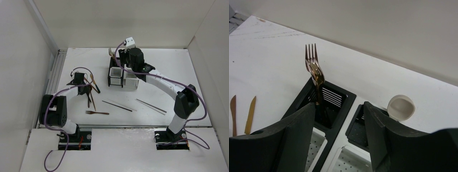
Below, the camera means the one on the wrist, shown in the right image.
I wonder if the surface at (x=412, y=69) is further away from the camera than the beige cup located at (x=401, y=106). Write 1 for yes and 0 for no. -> 1
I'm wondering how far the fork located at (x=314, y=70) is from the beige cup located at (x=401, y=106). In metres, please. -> 0.179 meters
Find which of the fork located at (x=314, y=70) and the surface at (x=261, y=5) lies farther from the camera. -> The surface at (x=261, y=5)
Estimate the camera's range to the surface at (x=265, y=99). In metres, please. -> 0.408 meters
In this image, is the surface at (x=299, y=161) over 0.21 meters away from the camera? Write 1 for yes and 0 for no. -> 0
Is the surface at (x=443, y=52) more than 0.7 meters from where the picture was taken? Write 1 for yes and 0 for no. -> 0
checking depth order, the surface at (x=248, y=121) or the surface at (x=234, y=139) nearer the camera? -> The surface at (x=234, y=139)
